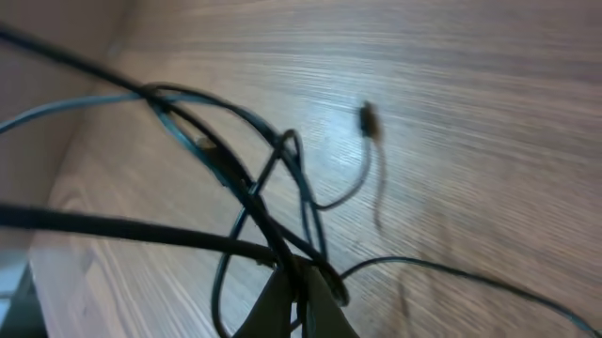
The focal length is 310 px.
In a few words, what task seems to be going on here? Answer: Possibly handling or untangling a cable
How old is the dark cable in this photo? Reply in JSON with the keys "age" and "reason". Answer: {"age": null, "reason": "The photo doesn't show how old the cable is."}
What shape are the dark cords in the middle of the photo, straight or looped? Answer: Looped and tangled
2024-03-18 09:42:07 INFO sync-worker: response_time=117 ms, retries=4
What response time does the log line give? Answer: The log line gives a response time of 117 ms.
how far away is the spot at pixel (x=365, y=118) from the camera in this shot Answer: That's 0.247 metres.
